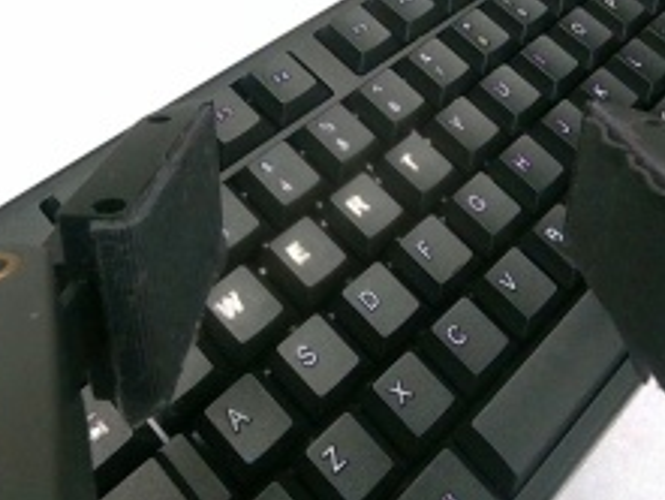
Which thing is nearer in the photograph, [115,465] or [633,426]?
[115,465]

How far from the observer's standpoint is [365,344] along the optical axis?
0.143 metres

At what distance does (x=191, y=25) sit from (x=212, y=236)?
0.378 ft

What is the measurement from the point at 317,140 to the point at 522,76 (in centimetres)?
6.6

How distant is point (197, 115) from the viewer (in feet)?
0.334

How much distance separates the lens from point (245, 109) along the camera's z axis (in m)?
0.162

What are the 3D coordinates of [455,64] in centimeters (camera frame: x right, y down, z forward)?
(3.4, -5.1, 17.6)

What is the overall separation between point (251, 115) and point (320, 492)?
8.8cm

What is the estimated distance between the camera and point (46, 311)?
69 millimetres

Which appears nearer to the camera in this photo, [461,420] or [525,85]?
[461,420]

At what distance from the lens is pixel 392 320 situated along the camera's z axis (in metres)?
0.143

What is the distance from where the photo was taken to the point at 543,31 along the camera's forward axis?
0.633ft

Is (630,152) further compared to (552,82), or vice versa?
(552,82)

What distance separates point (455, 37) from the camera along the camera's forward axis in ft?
0.598

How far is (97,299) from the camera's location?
0.079 meters

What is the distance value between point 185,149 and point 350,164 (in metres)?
0.071

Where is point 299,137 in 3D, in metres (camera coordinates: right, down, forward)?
(-0.008, -0.028, 0.163)

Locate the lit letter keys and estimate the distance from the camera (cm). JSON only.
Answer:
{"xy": [317, 248], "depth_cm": 14.8}
